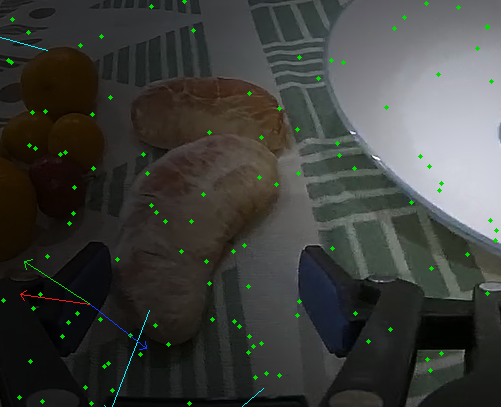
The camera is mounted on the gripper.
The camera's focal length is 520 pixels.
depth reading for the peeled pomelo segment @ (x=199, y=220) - 17 centimeters
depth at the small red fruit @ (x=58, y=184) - 19 centimeters
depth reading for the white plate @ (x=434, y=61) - 24 centimeters
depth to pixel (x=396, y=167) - 16 centimeters
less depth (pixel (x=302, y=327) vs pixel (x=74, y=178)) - Pixel (x=302, y=327)
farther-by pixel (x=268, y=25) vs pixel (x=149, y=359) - 13 centimeters
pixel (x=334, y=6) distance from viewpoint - 29 centimeters
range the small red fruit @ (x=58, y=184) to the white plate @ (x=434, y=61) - 18 centimeters
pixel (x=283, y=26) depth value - 28 centimeters
